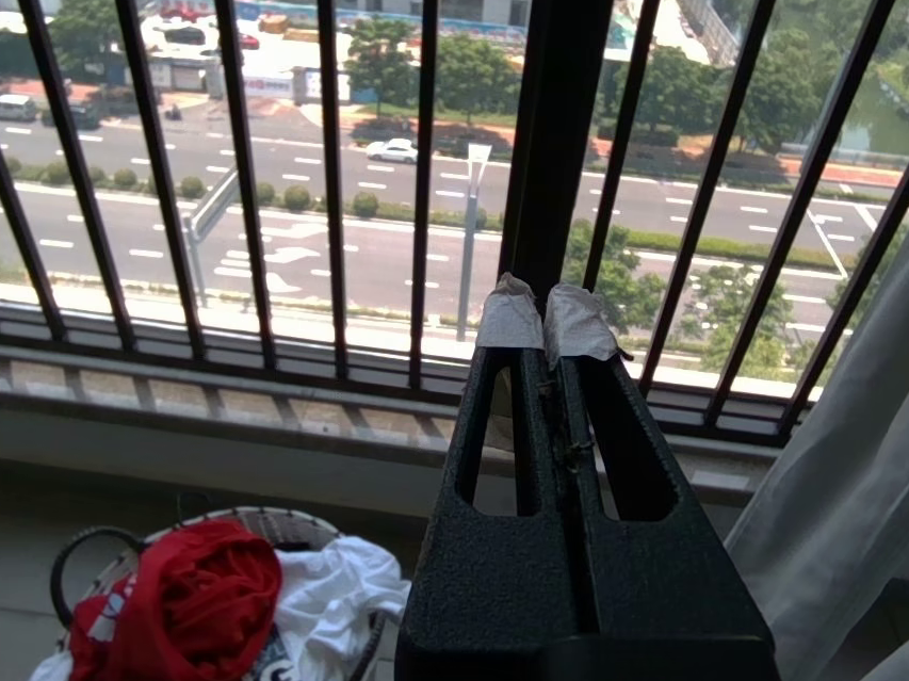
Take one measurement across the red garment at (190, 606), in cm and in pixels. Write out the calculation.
Actual size ≈ 22.3 cm
Edge pixels: (76, 607), (274, 606)
Size in the image = √((274 − 76)² + (607 − 606)²) = 198 px
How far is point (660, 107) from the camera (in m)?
0.860
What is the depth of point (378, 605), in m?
0.799
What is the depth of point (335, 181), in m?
1.015
